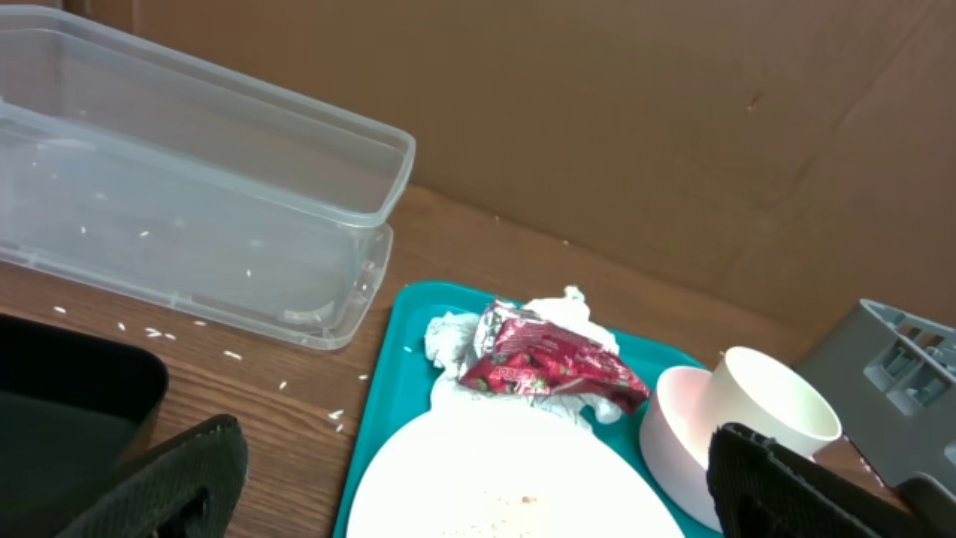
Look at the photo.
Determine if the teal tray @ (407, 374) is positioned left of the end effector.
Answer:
yes
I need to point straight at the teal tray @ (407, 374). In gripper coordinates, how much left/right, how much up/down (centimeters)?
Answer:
left: 5.0 centimeters / down: 13.7 centimeters
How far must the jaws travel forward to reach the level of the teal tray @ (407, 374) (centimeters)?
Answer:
19.6 centimeters
